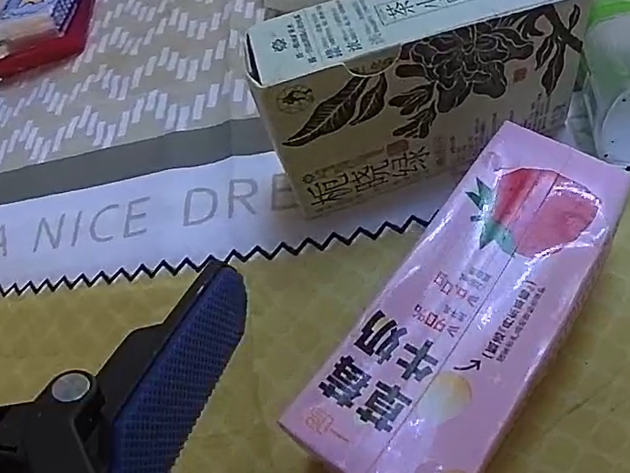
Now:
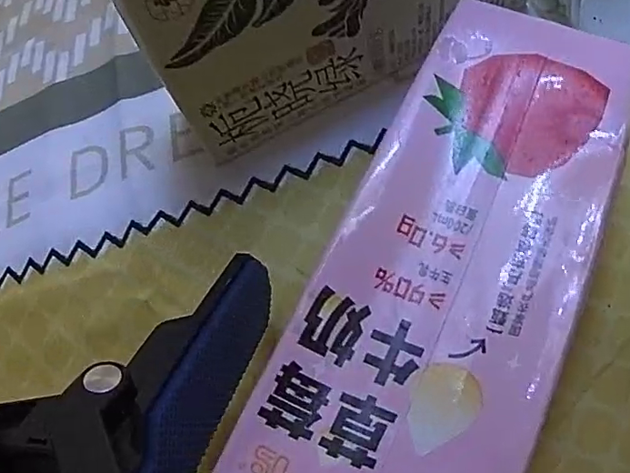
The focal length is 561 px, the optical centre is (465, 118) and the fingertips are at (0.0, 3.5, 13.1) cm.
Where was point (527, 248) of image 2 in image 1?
[520, 305]
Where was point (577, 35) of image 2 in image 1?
[585, 158]
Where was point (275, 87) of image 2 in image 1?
[360, 168]
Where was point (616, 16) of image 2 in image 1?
out of view
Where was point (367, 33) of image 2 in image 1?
[434, 137]
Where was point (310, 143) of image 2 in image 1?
[382, 212]
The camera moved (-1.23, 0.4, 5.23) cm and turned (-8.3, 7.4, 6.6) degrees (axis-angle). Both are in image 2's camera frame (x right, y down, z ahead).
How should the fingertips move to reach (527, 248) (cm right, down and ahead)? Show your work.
Match in image 1: (520, 305)
Lens distortion: small
Without the rotation = (520, 305) rotated by (8.3, -7.4, -6.6) degrees = (462, 214)
Disparity in x = 462 - 527 = -65 px
Pixels from centre = 462 - 465 = -3 px
Depth = (focal length · move right - pixels from centre · move ahead) / disparity = (561 · (-1.23) - (-3) · 5.23) / (-65) = (-690.03 - (-15.69)) / (-65) = -674.34 / (-65) = 10.4 cm
Right of the camera = (x - centre x) · depth / focal length = (527 - 465) · 10.4 / 561 = 1.1 cm
Down from the camera = (y - centre y) · depth / focal length = (248 - 118) · 10.4 / 561 = 2.4 cm
From the fingertips = (right, down, depth) - fingertips = (1.1, 2.4, 10.4) - (0.0, 3.5, 13.1) = (1.1, -1.1, -2.7) cm
Is that point where the fingertips would close? maybe
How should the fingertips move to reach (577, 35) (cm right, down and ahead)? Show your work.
Match in image 1: (585, 158)
Lens distortion: small
Without the rotation = (585, 158) rotated by (8.3, -7.4, -6.6) degrees = (510, 67)
Disparity in x = 510 - 577 = -67 px
Pixels from centre = 510 - 465 = 45 px
Depth = (focal length · move right - pixels from centre · move ahead) / disparity = (561 · (-1.23) - 45 · 5.23) / (-67) = (-690.03 - 235.35) / (-67) = -925.38 / (-67) = 13.8 cm
Right of the camera = (x - centre x) · depth / focal length = (577 - 465) · 13.8 / 561 = 2.8 cm
Down from the camera = (y - centre y) · depth / focal length = (35 - 118) · 13.8 / 561 = -2.0 cm
From the fingertips = (right, down, depth) - fingertips = (2.8, -2.0, 13.8) - (0.0, 3.5, 13.1) = (2.8, -5.5, 0.7) cm
Is that point where the fingertips would close? no
